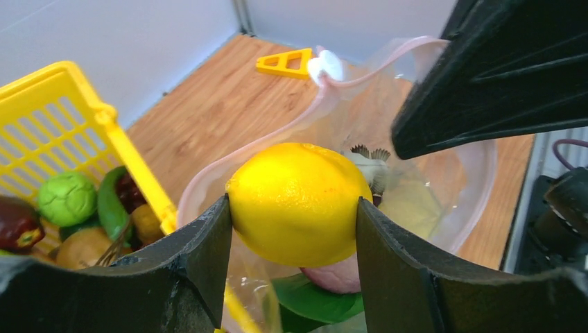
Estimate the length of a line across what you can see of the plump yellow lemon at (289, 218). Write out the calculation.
Physical size ≈ 5.8 cm
Edges: (276, 262), (313, 145)
Apparent size = √((313 - 276)² + (262 - 145)²) = 123 px
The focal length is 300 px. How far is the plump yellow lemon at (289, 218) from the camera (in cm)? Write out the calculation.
Depth = focal length × physical size / apparent size = 300 × 5.8 / 123 = 14.1 cm
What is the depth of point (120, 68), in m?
0.596
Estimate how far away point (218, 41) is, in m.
0.789
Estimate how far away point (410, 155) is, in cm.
12.1
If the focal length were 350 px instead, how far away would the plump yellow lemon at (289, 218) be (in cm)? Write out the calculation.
Depth = focal length × physical size / apparent size = 350 × 5.8 / 123 = 16.5 cm
